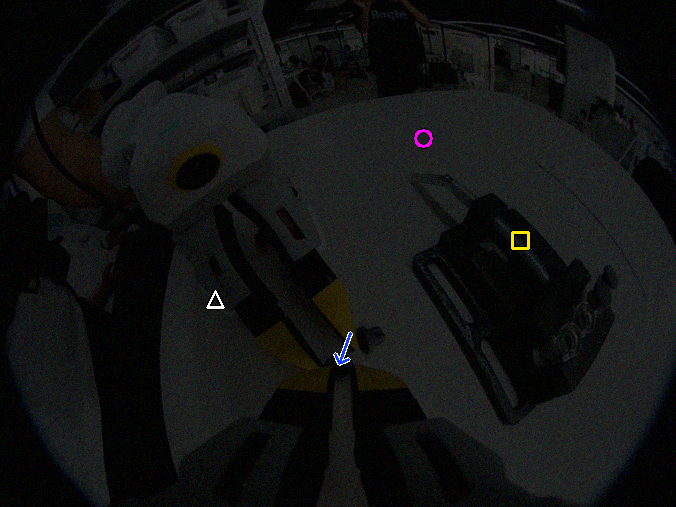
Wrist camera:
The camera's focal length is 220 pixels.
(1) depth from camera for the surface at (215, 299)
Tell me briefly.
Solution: Approximately 4.8 inches.
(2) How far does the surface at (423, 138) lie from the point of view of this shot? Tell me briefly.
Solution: The camera is 11.8 inches from the surface at (423, 138).
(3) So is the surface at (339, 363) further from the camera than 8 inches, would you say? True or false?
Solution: False
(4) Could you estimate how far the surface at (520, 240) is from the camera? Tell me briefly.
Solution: The camera is 4.8 inches from the surface at (520, 240).
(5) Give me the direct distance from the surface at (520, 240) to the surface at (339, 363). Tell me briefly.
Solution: About 6.0 inches, straight-line.
